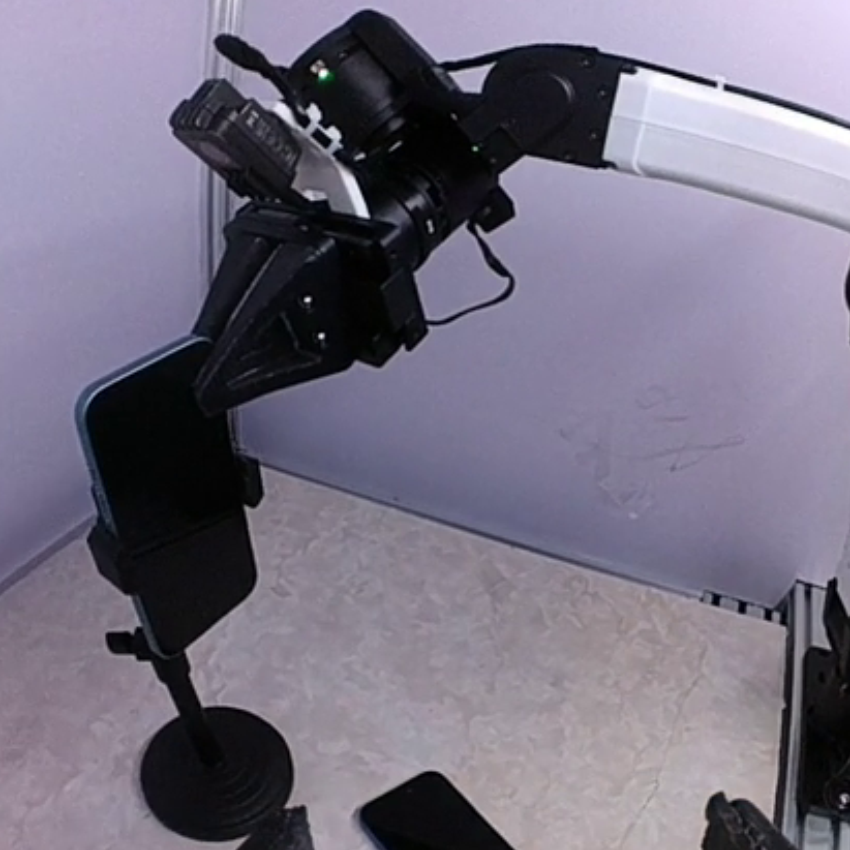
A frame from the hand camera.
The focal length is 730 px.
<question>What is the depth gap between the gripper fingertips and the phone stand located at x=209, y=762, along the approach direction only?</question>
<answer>26 centimeters.</answer>
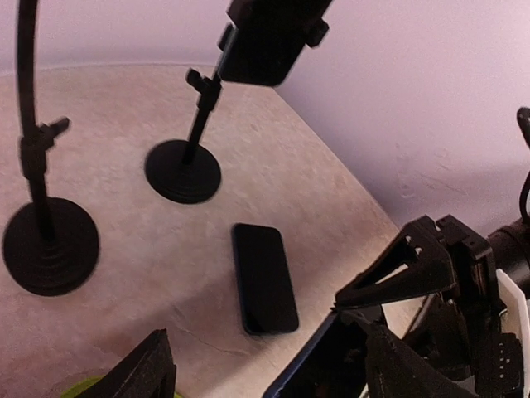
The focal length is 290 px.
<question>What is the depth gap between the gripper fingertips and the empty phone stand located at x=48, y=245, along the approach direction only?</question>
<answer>13 centimeters.</answer>
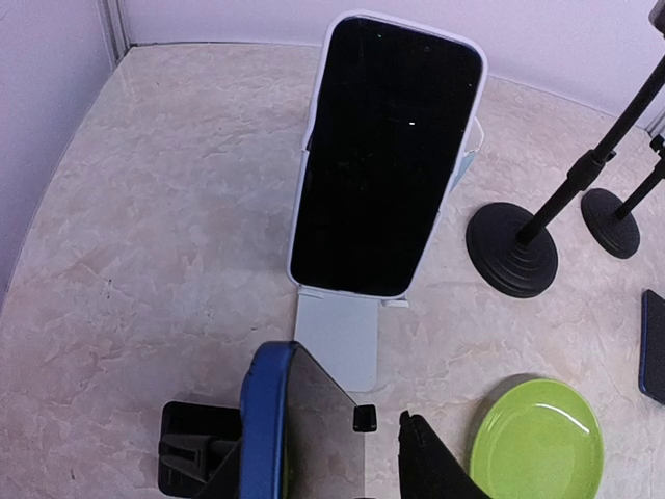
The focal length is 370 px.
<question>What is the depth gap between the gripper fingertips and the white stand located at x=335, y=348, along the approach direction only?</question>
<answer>16 centimeters.</answer>
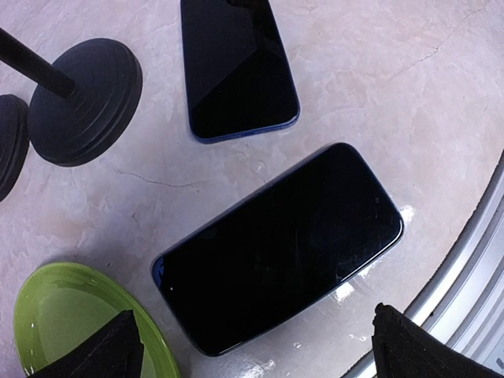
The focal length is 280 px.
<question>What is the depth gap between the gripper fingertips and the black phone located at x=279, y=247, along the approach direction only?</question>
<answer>6 centimeters.</answer>
